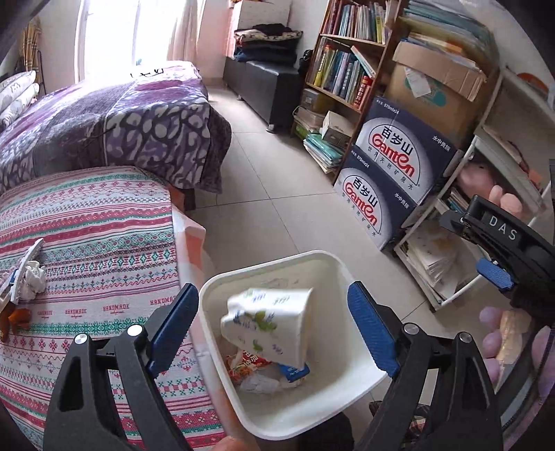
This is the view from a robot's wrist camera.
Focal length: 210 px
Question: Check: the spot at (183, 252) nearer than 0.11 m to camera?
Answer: No.

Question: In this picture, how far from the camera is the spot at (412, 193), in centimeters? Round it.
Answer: 58 cm.

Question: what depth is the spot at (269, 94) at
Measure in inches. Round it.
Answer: 40 in.

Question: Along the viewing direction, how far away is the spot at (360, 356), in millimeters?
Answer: 283 mm.

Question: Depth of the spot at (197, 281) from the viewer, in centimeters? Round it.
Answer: 27 cm.

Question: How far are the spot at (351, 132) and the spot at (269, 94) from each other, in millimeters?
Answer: 527 mm.

